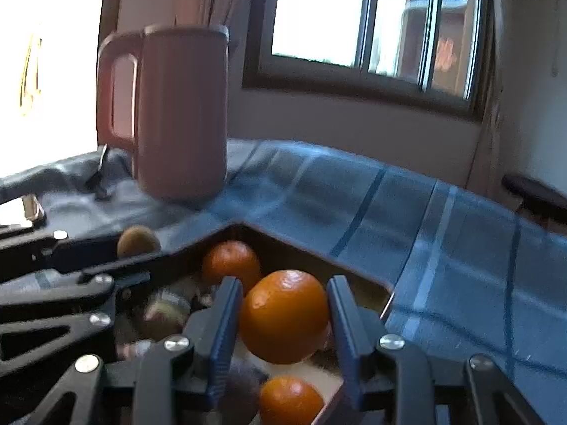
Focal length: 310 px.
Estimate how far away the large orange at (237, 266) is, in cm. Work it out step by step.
Real size ≈ 4.5 cm
Endpoints: (205, 257), (261, 273)
Size in pixels = √((261 - 205)² + (273 - 257)²) = 58 px
Depth = focal length × real size / size in pixels = 310 × 4.5 / 58 = 24.1 cm
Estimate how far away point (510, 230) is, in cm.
30.9
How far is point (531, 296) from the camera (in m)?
0.254
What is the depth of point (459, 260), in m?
0.305
